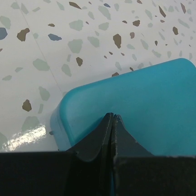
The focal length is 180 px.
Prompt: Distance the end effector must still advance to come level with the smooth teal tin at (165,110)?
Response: 0.020 meters

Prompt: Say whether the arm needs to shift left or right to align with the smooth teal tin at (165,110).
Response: right

